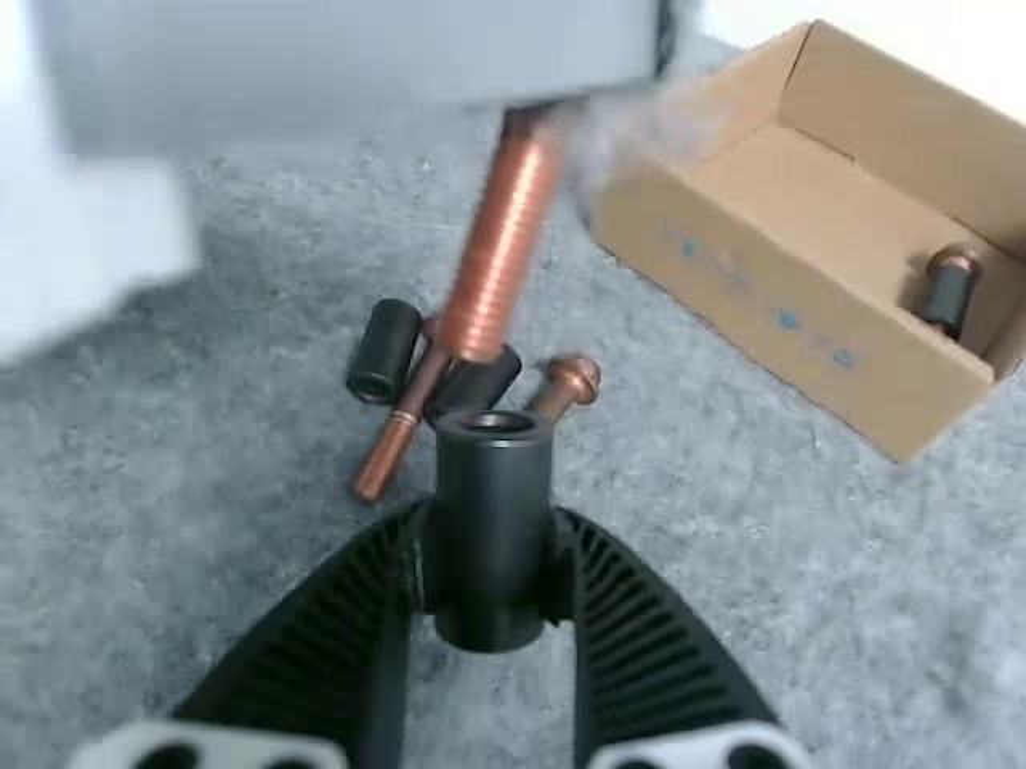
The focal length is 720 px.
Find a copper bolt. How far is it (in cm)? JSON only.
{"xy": [574, 375], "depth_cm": 24.6}
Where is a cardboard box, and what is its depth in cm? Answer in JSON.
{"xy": [839, 167], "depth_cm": 35.5}
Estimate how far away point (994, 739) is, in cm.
20.1
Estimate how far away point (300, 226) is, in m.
0.29
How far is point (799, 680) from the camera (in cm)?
20.5
